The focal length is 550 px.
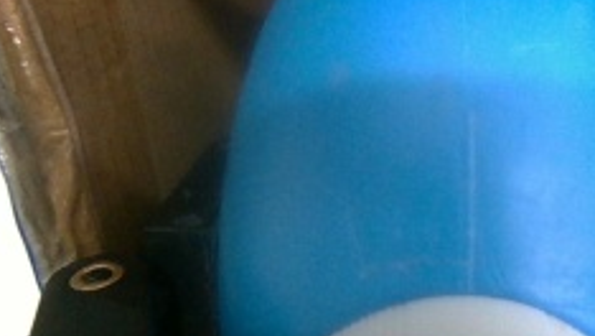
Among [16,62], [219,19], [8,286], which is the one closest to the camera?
[16,62]

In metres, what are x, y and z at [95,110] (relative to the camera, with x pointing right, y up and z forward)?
(-0.026, 0.007, 0.074)

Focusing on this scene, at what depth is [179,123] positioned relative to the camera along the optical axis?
86 millimetres

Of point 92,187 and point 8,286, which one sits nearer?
point 92,187

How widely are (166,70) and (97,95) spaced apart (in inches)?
0.83

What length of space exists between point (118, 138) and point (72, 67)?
0.036 ft

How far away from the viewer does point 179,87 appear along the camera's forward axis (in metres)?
0.087

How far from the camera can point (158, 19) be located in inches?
3.63

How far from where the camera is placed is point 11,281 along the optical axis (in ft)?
1.006

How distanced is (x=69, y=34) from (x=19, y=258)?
26.6cm

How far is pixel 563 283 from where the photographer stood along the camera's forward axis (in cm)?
6.1

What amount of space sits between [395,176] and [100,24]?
4.4cm

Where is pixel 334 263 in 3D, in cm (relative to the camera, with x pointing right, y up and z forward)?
(0.5, -1.1, 6.7)

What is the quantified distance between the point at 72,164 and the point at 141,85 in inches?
0.82

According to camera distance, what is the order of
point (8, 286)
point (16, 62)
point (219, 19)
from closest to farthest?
point (16, 62) < point (219, 19) < point (8, 286)

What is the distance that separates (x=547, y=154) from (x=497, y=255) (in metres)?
0.014

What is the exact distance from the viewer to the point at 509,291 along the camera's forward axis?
0.199ft

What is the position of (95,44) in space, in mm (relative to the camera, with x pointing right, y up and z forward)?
(-26, 16, 74)

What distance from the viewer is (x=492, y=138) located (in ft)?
0.206

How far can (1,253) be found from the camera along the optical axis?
30.2 cm

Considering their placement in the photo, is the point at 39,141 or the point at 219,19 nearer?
the point at 39,141

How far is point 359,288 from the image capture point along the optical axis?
6.5cm
